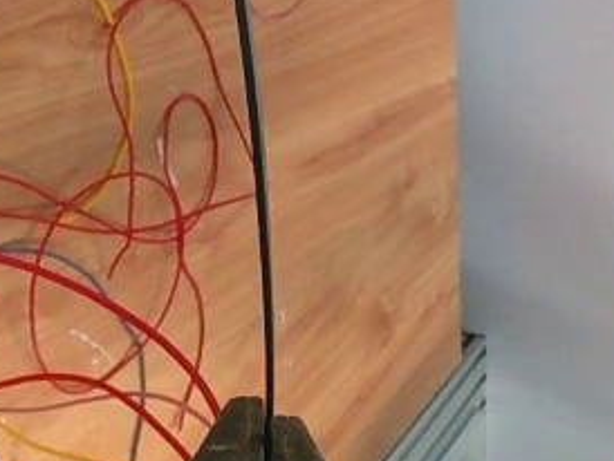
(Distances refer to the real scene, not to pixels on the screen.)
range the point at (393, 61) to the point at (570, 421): 0.427 metres
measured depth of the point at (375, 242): 0.620 metres
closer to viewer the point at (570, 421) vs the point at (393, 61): the point at (393, 61)
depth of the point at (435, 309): 0.743 metres
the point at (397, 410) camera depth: 0.694 metres
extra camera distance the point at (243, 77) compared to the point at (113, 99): 0.084 metres
